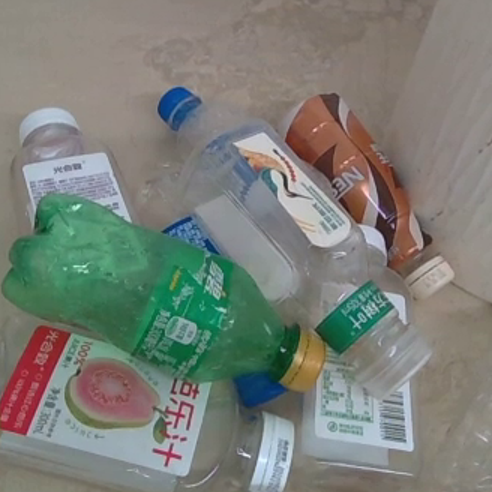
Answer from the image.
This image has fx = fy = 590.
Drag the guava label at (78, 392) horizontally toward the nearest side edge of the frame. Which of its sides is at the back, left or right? Right.
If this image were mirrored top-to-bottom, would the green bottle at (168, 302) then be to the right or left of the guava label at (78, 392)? Right.
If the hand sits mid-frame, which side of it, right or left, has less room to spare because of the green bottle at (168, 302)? Left.
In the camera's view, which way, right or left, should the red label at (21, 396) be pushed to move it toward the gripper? Right.
